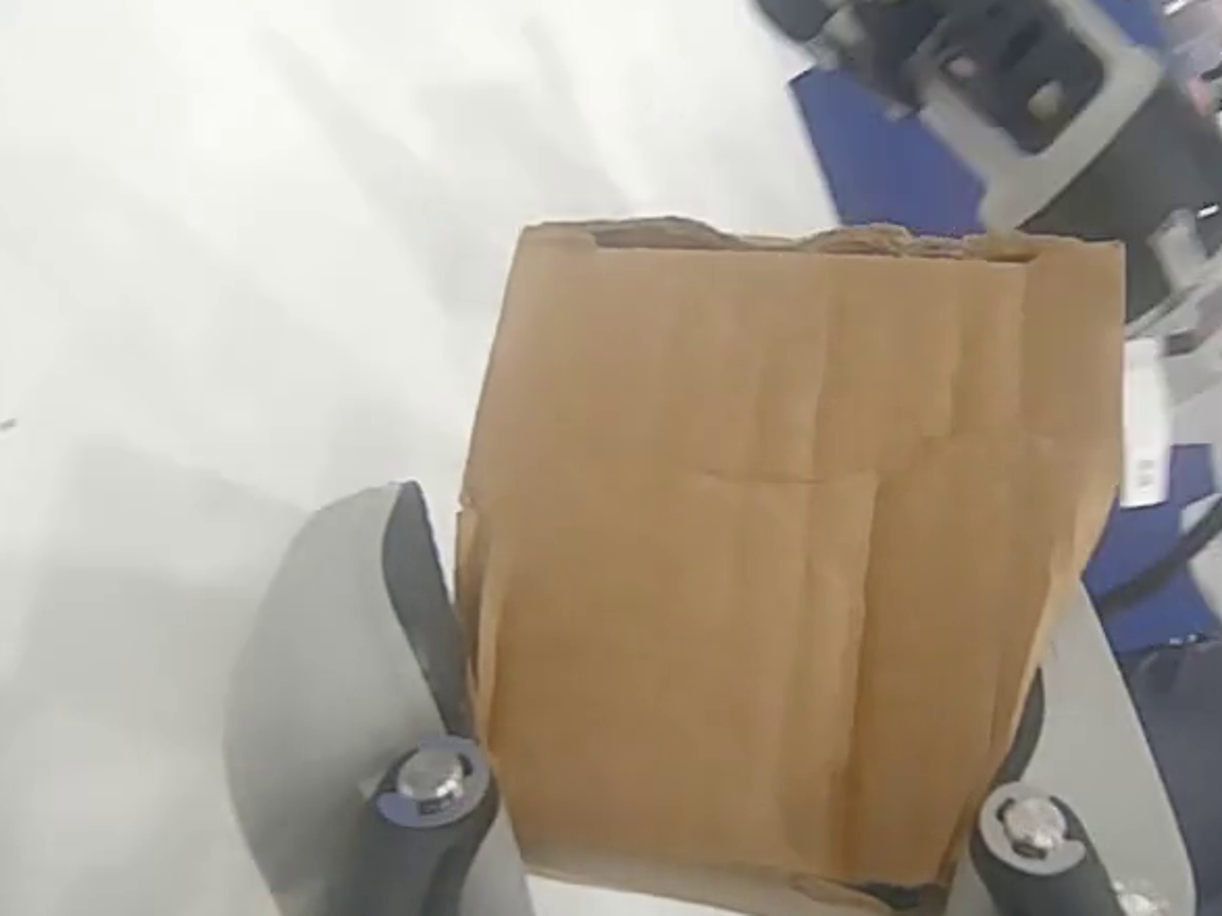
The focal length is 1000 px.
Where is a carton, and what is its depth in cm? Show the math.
Pixel: (767, 492)
Edges: (742, 911), (819, 235)
Apparent span = sqrt((819 - 742)**2 + (911 - 235)**2) = 680 px
Actual span ~ 8.0 cm
Depth = focal length * actual span / apparent span = 1000 * 8.0 / 680 = 11.8 cm
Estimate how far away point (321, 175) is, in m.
0.24
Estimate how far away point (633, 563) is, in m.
0.11
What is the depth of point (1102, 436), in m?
0.11
